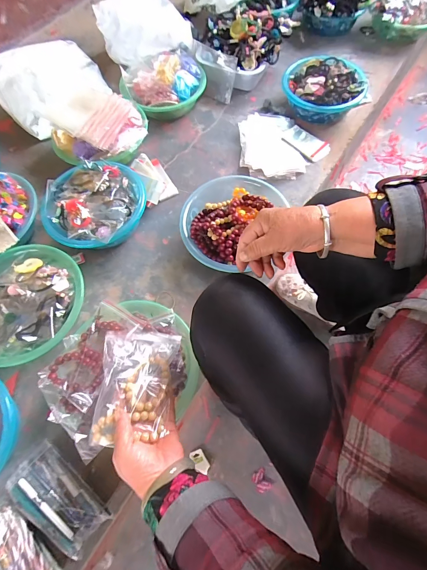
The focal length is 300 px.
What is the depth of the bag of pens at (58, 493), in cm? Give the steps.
Edges: (18, 465), (88, 538)
Real size: about 16.2 cm
Size in pixels = sqrt((88 - 18)^2 + (538 - 465)^2) = 101 px
Distance = focal length * real size / size in pixels = 300 * 16.2 / 101 = 48.1 cm
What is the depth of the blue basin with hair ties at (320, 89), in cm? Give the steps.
Edges: (281, 88), (368, 88)
Real size: about 24.6 cm
Size in pixels = 368 - 281 = 87 px
Distance = focal length * real size / size in pixels = 300 * 24.6 / 87 = 84.8 cm
